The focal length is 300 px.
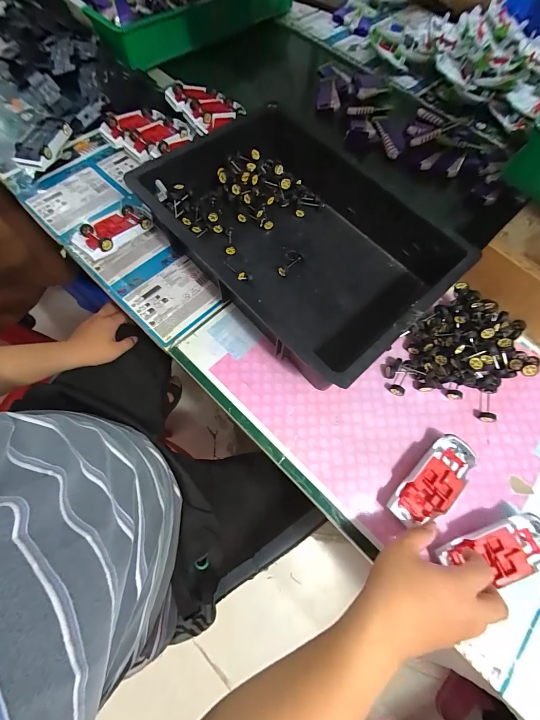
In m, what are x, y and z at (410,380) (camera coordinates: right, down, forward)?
(0.210, 0.030, 0.451)

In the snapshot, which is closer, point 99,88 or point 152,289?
point 152,289

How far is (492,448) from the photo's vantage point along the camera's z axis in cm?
42.3

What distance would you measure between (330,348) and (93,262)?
410 millimetres

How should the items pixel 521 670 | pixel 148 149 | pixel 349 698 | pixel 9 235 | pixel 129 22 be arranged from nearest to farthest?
pixel 349 698, pixel 521 670, pixel 148 149, pixel 129 22, pixel 9 235

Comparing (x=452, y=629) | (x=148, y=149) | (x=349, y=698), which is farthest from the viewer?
(x=148, y=149)

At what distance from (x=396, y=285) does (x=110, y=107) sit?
0.65 meters

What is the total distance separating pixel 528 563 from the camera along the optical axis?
34.3cm

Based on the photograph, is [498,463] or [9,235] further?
[9,235]

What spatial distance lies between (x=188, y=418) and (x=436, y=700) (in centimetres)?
109.7

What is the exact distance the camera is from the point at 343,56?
2.545ft

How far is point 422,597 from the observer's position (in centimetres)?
27.0

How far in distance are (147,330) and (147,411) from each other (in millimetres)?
183

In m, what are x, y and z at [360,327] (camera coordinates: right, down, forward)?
(0.145, -0.052, 0.483)

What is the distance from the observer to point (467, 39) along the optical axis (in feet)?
2.40

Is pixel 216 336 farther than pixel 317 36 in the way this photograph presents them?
No

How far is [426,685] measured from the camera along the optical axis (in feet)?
2.82

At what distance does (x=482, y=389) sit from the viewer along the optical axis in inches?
17.63

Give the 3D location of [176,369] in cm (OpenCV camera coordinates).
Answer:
(-35.0, 3.6, 113.2)

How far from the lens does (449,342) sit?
44.2 cm

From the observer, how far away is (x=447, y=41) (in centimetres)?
73.6

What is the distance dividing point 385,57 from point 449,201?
43.5 cm

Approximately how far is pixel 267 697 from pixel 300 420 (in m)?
0.27
